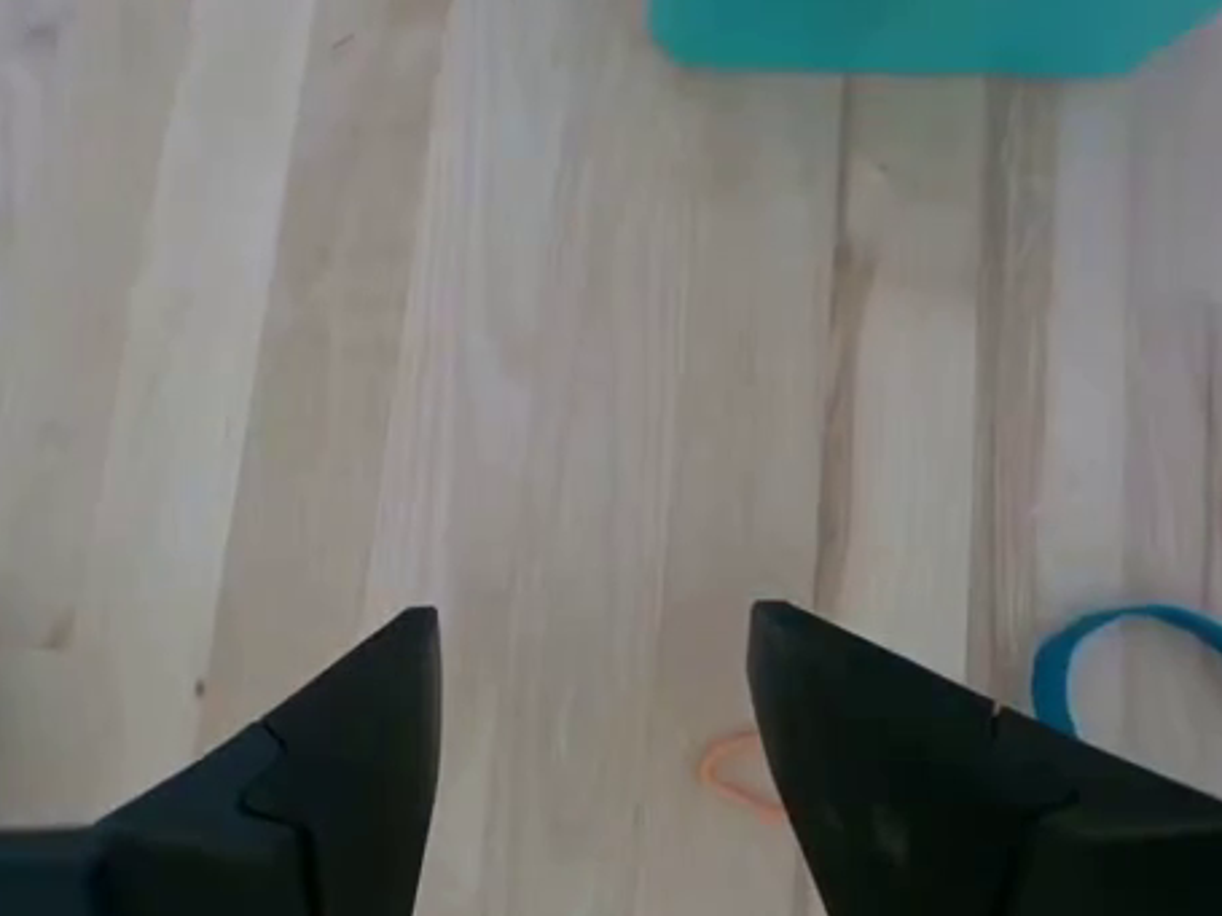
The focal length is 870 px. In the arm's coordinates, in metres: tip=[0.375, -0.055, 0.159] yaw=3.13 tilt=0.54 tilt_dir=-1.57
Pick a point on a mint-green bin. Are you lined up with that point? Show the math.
Mint-green bin: at (1035, 30)
Where the gripper would land: (549, 642)
Error right in the picture ≈ 0.150 m
Error up in the picture ≈ 0.184 m
Picture right, in the arm's axes = (cos(yaw), sin(yaw)) = (cos(3.13), sin(3.13)) = (-1.000, 0.012)
Picture up, in the arm's axes = (-sin(yaw), cos(yaw)) = (-0.012, -1.000)
Move = error right · picture right + error up · picture up = 0.150 · (-1.000, 0.012) + 0.184 · (-0.012, -1.000) = (-0.152, -0.182) m
Target = tip + move = (0.375, -0.055) + (-0.152, -0.182) = (0.223, -0.237) m
Length of the move = √((-0.152)² + (-0.182)²) = 0.237 m
Lined up (within 0.02 m)? 0.237 ≥ 0.02, so no
